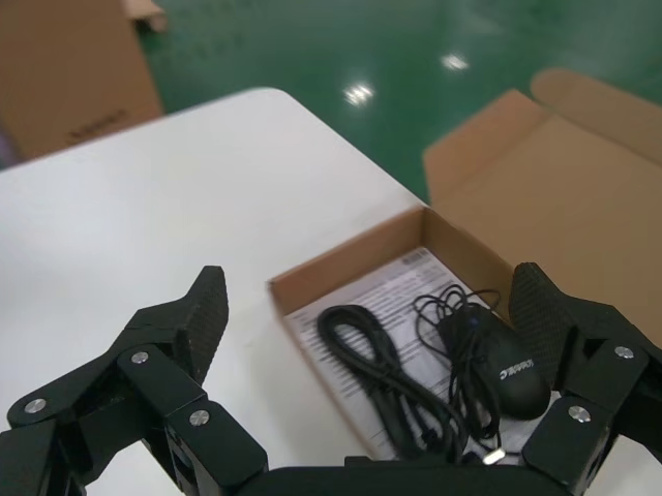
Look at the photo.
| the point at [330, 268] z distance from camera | 15.5 inches |
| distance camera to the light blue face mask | No light blue face mask visible |
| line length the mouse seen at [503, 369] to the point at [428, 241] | 5.9 inches |
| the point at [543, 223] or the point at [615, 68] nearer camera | The point at [543, 223] |
